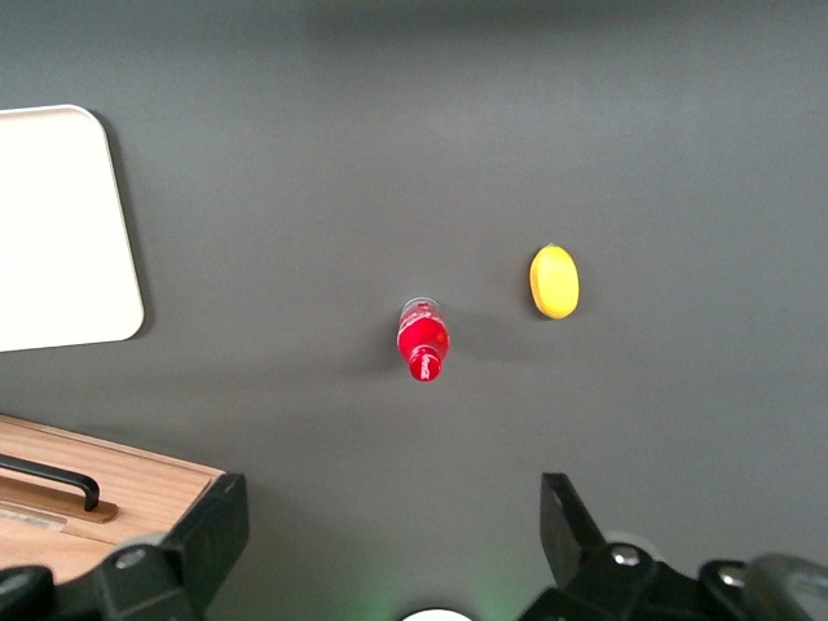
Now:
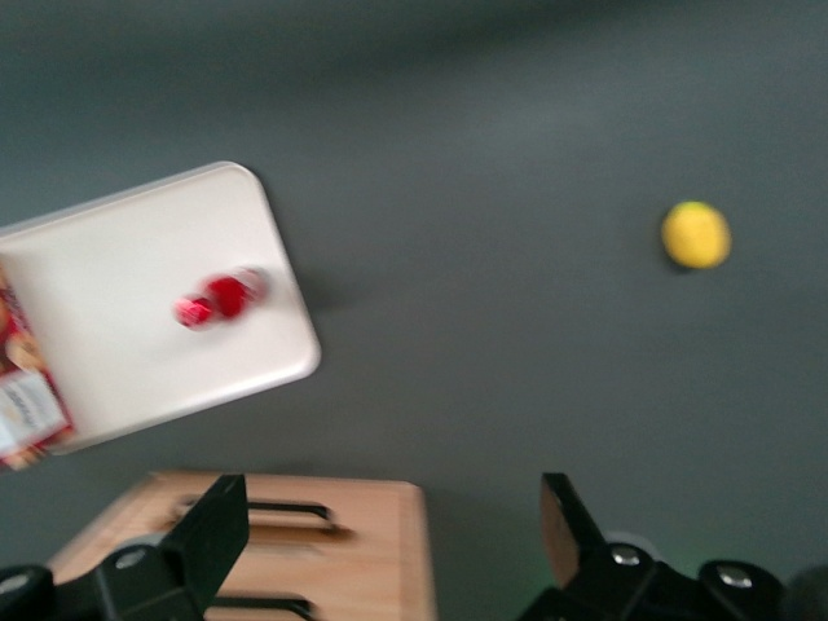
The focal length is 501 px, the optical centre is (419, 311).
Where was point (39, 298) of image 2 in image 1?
out of view
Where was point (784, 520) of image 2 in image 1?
hidden
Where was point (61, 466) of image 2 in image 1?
out of view
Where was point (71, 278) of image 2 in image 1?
out of view
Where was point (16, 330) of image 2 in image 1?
out of view
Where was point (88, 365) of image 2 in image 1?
out of view
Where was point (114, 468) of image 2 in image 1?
out of view
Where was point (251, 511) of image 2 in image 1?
[21, 468]
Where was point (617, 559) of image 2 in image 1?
on the gripper
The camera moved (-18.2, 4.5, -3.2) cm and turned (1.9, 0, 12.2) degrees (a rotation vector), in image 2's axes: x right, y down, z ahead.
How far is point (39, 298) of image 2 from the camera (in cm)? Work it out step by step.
Match in image 1: out of view, so can't triangulate
Depth by eye ≈ 56.7 cm
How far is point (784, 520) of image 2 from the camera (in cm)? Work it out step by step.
Match in image 1: hidden, so can't triangulate
Depth by eye ≈ 66.1 cm
